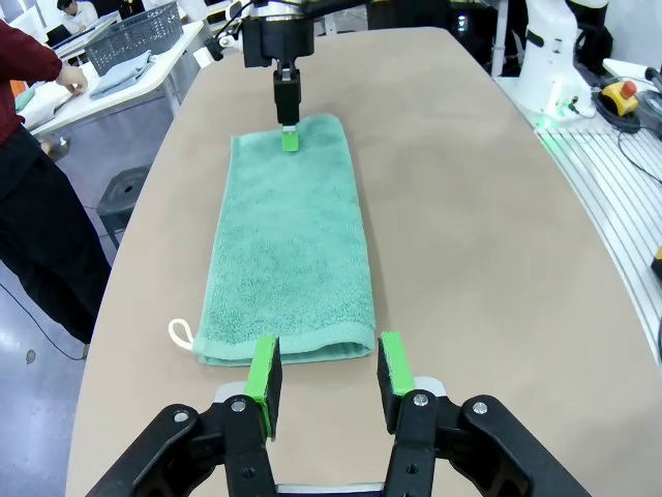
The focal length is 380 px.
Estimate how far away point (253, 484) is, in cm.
7.2
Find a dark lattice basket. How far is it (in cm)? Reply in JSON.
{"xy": [136, 35], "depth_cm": 89.5}
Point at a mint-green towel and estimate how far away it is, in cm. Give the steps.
Location: (291, 243)
Edges: (213, 245), (365, 235)
Apparent size = √((365 − 213)² + (245 − 235)²) = 152 px
Physical size ≈ 17.3 cm
Depth = focal length × physical size / apparent size = 380 × 17.3 / 152 = 43.2 cm
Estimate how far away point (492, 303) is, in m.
0.33
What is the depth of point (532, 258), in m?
0.36
